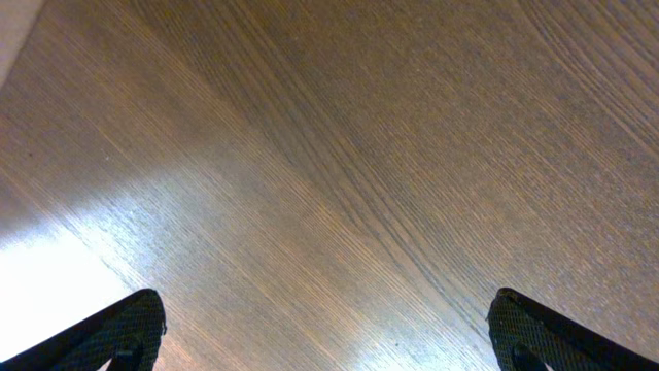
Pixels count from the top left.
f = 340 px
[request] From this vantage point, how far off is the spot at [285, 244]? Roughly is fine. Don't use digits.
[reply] two hundred sixty-five millimetres
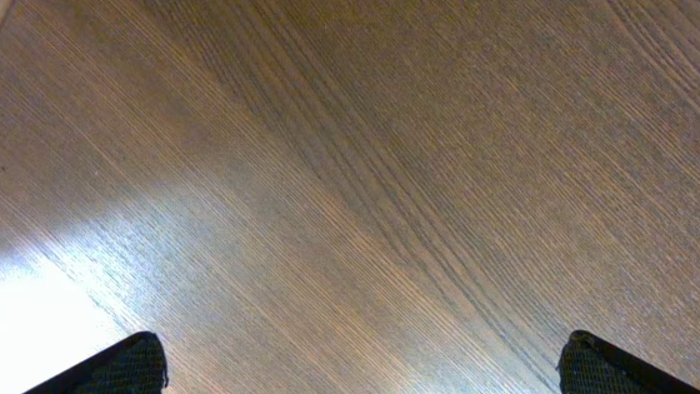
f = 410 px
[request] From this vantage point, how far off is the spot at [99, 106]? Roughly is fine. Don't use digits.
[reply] two hundred seventy-six millimetres
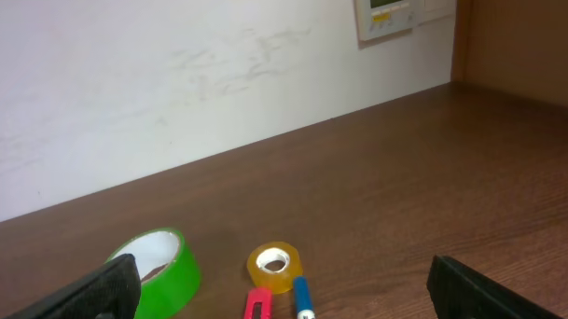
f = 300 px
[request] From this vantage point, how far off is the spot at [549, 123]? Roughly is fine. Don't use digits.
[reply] four hundred fifty millimetres
